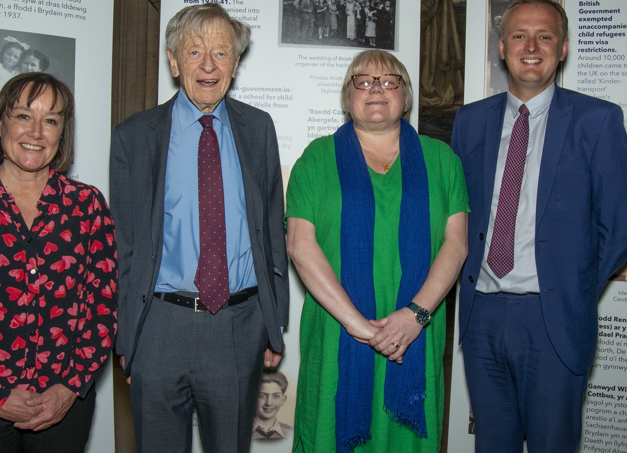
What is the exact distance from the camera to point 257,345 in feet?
6.42

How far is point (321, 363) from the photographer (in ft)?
6.63

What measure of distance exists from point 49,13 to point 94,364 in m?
1.68

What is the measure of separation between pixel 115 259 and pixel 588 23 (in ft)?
8.62

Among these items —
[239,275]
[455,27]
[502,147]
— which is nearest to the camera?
[239,275]

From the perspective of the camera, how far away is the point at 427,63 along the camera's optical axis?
553 centimetres

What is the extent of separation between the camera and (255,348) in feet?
6.40

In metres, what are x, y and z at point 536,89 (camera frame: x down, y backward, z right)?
(-0.58, -2.26, 0.95)

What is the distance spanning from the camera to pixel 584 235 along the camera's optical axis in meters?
2.12

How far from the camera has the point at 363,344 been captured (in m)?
1.99

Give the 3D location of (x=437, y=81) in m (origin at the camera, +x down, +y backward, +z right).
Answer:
(-1.56, -5.62, 1.33)

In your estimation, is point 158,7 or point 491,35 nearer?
point 491,35

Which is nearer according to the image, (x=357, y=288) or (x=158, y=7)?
(x=357, y=288)

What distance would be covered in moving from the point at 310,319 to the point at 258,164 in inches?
25.6

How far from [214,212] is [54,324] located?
0.64 metres

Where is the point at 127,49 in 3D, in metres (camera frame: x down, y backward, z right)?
(-2.08, -5.94, -2.19)

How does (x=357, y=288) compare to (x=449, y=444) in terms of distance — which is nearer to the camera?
(x=357, y=288)

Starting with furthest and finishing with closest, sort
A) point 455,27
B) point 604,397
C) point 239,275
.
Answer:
point 455,27 → point 604,397 → point 239,275

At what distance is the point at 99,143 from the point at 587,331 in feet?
7.65

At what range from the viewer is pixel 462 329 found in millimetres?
2310

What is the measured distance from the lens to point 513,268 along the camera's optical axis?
2.15m

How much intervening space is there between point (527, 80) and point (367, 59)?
69 centimetres

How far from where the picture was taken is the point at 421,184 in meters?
2.01
